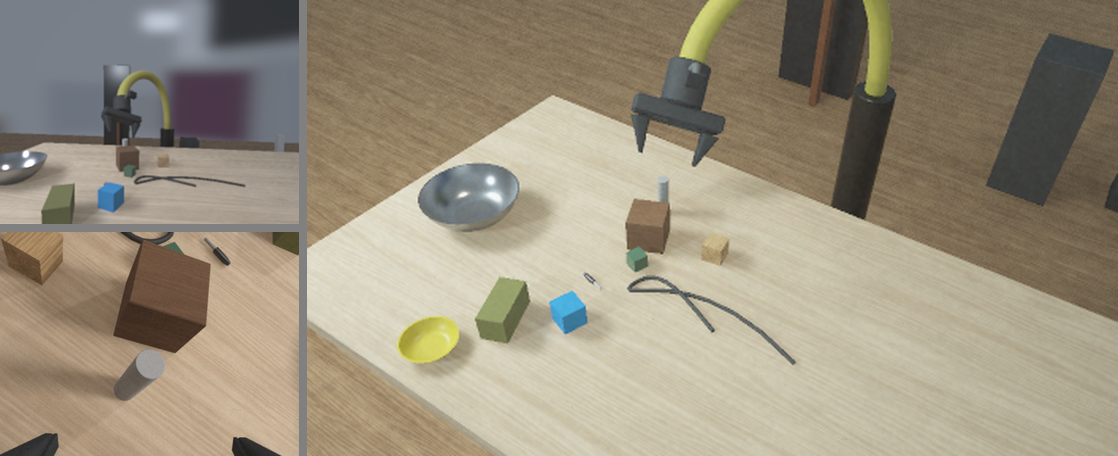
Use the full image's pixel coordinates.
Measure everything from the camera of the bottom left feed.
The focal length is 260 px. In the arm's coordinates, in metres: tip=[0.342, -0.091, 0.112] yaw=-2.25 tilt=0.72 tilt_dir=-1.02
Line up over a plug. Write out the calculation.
Plug: at (218, 252)
Where the gripper would land, going straight down: (115, 445)
Offset right in the picture ≈ 0.105 m
Offset up in the picture ≈ 0.209 m
Picture right, in the arm's axes = (cos(yaw), sin(yaw)) = (cos(-2.25), sin(-2.25)) = (-0.628, -0.778)
Picture up, in the arm's axes = (-sin(yaw), cos(yaw)) = (0.778, -0.628)
Move = offset right × picture right + offset up × picture up = 0.105 × (-0.628, -0.778) + 0.209 × (0.778, -0.628) = (0.097, -0.213) m
New position = tip + move = (0.342, -0.091) + (0.097, -0.213) = (0.439, -0.304) m
Distance to move = √(0.097² + (-0.213)²) = 0.234 m
Lined up before moving (within 0.02 m)? 0.234 ≥ 0.02, so no
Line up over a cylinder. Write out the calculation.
Cylinder: at (139, 374)
Where the gripper would land, going straight down: (115, 445)
Offset right in the picture ≈ -0.001 m
Offset up in the picture ≈ 0.036 m
Picture right, in the arm's axes = (cos(yaw), sin(yaw)) = (cos(-2.25), sin(-2.25)) = (-0.628, -0.778)
Picture up, in the arm's axes = (-sin(yaw), cos(yaw)) = (0.778, -0.628)
Move = offset right × picture right + offset up × picture up = -0.001 × (-0.628, -0.778) + 0.036 × (0.778, -0.628) = (0.029, -0.022) m
New position = tip + move = (0.342, -0.091) + (0.029, -0.022) = (0.371, -0.113) m
Distance to move = √(0.029² + (-0.022)²) = 0.036 m
Lined up before moving (within 0.02 m)? 0.036 ≥ 0.02, so no
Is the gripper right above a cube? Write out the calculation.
Cube: at (164, 298)
Where the gripper would land, going straight down: (115, 445)
Offset right in the picture ≈ 0.018 m
Offset up in the picture ≈ 0.098 m
Picture right, in the arm's axes = (cos(yaw), sin(yaw)) = (cos(-2.25), sin(-2.25)) = (-0.628, -0.778)
Picture up, in the arm's axes = (-sin(yaw), cos(yaw)) = (0.778, -0.628)
Move = offset right × picture right + offset up × picture up = 0.018 × (-0.628, -0.778) + 0.098 × (0.778, -0.628) = (0.065, -0.076) m
New position = tip + move = (0.342, -0.091) + (0.065, -0.076) = (0.407, -0.167) m
Distance to move = √(0.065² + (-0.076)²) = 0.100 m
Lined up (within 0.02 m)? 0.100 ≥ 0.02, so no
